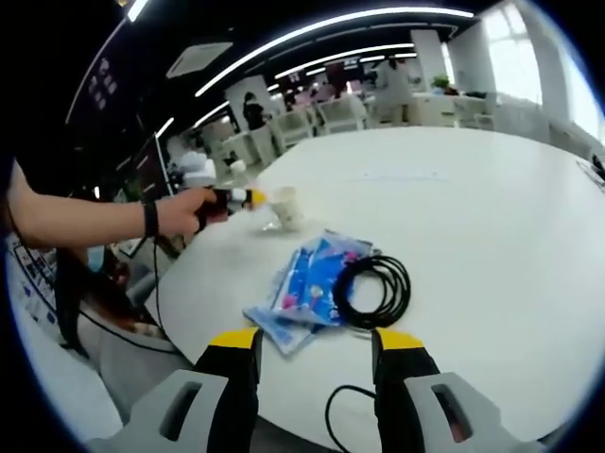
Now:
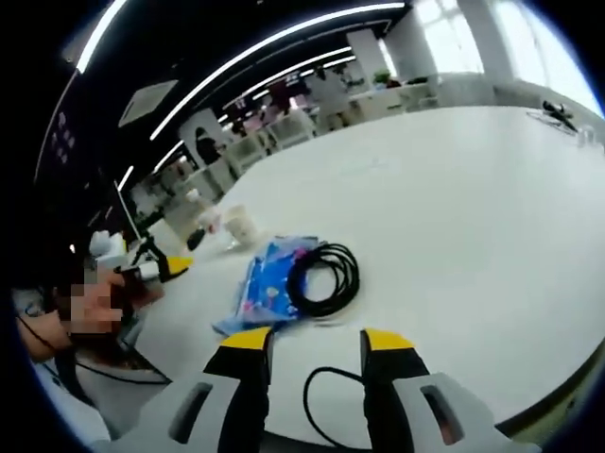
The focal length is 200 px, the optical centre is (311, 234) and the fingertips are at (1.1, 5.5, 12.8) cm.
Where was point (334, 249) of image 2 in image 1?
[388, 262]
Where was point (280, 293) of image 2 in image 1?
[324, 295]
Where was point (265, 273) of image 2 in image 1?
[312, 269]
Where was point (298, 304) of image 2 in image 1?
[342, 311]
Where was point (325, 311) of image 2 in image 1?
[367, 324]
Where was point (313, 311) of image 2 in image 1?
[356, 322]
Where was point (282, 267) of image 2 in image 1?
[330, 267]
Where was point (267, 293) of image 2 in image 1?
[311, 291]
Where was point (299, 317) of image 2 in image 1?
[340, 324]
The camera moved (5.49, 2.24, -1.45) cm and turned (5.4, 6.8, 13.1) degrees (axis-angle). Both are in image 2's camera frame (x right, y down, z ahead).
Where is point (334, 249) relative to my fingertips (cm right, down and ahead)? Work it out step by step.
In image 1: (388, 262)
Lens distortion: too large to triangulate
Depth ≈ 30.0 cm
Right of the camera = (x - centre x) × depth / focal length = (334 - 311) × 30.0 / 200 = 3.5 cm
Down from the camera = (y - centre y) × depth / focal length = (249 - 234) × 30.0 / 200 = 2.2 cm
Offset = (right, down, depth) - fingertips = (3.5, 2.2, 30.0) - (1.1, 5.5, 12.8) = (2.4, -3.3, 17.2) cm
If I closed now, would that point be between the fingertips? no
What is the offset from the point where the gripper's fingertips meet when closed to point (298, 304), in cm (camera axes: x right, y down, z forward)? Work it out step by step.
In image 1: (342, 311)
Lens distortion: too large to triangulate
Depth ≈ 25.6 cm
Right of the camera ≈ -1.8 cm
Down from the camera ≈ 9.3 cm
Offset = (right, down, depth) - fingertips = (-1.8, 9.3, 25.6) - (1.1, 5.5, 12.8) = (-2.9, 3.8, 12.8) cm
If I closed now, would that point be between the fingertips? no
